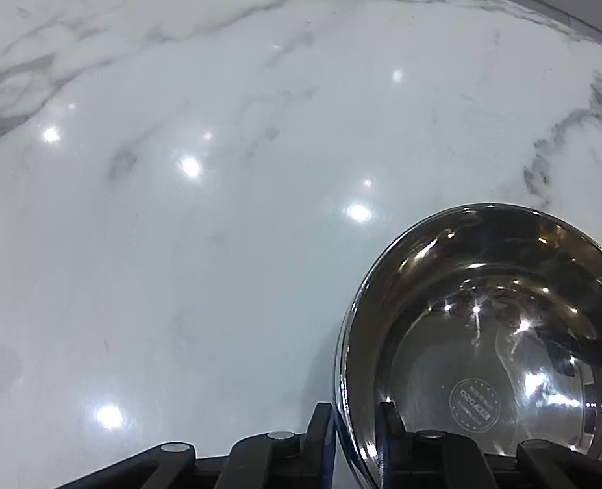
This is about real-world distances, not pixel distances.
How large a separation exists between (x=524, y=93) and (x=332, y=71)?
0.132 meters

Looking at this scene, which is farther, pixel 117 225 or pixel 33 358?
pixel 117 225

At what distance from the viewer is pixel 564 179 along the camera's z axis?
0.861 ft

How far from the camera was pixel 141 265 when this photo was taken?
0.211 metres

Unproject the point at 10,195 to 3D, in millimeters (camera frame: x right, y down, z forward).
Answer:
(-154, -30, 223)

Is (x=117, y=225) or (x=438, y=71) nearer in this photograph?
(x=117, y=225)

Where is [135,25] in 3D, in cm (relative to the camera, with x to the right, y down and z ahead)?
(-11.4, -14.9, 29.1)

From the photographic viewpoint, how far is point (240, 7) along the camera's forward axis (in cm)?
30.6

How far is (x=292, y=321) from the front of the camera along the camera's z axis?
0.673 ft

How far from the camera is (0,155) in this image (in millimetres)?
234

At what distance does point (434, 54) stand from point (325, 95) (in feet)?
0.299

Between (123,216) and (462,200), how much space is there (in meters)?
0.170

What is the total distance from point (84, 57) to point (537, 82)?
1.004 ft

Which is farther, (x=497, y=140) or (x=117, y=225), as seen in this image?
(x=497, y=140)

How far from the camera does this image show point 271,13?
305 millimetres

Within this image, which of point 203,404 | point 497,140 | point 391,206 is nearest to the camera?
point 203,404

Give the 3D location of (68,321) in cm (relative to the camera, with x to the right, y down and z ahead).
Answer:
(-10.4, 3.1, 19.6)

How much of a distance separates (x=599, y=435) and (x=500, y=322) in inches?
2.32

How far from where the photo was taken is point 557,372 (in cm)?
15.9

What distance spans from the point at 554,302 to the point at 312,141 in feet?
0.482

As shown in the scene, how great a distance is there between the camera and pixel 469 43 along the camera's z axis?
315 millimetres

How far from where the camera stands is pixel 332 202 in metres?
0.236

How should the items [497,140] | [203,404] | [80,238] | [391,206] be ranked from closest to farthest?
[203,404] < [80,238] < [391,206] < [497,140]
